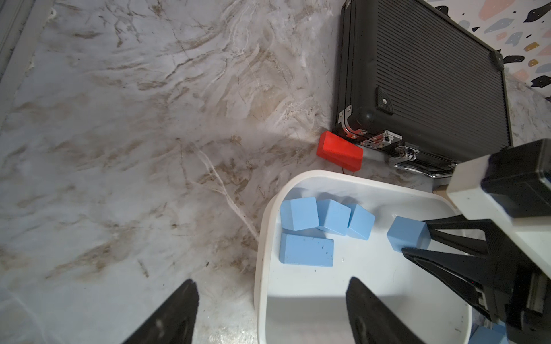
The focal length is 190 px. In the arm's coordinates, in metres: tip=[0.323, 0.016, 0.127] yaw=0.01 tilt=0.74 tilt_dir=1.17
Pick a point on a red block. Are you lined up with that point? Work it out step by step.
Red block: at (339, 151)
Where the gripper would land, going straight down: (234, 251)
Gap right in the picture ~ 0.125 m
Gap up in the picture ~ 0.109 m
Picture right, in the arm's axes = (cos(yaw), sin(yaw)) = (cos(0.01), sin(0.01)) = (1.000, 0.010)
Picture up, in the arm's axes = (-sin(yaw), cos(yaw)) = (-0.010, 1.000)
Move = gap right * picture right + gap up * picture up = 0.125 * (1.000, 0.010) + 0.109 * (-0.010, 1.000) = (0.124, 0.110) m
Target = tip + move = (0.323, 0.016) + (0.124, 0.110) = (0.447, 0.126) m
Length of the move = sqrt(0.124**2 + 0.110**2) = 0.166 m
Lined up (within 0.02 m)? 0.166 >= 0.02, so no
